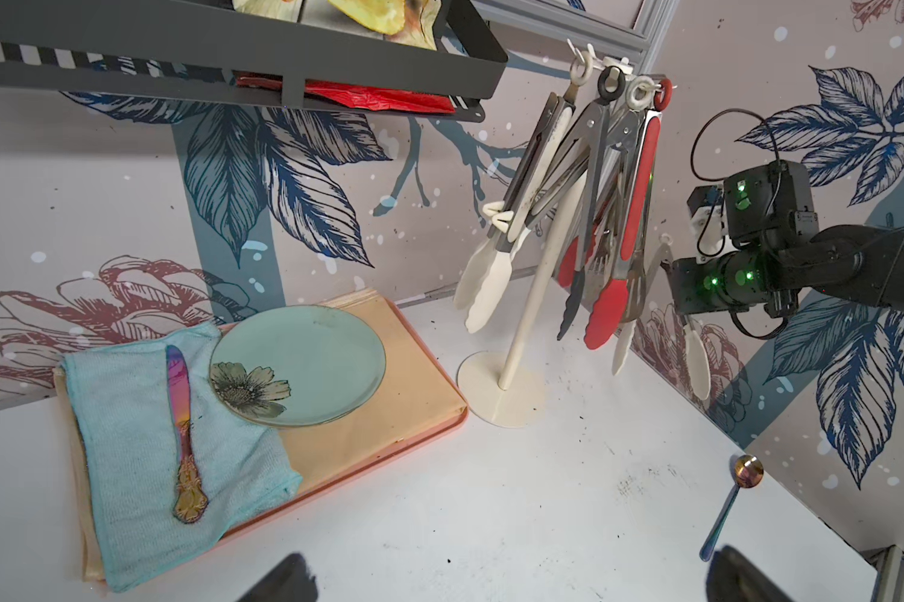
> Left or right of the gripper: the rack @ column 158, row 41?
Pretty sure it's left.
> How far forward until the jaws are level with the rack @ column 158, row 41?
That'd be 221 mm.
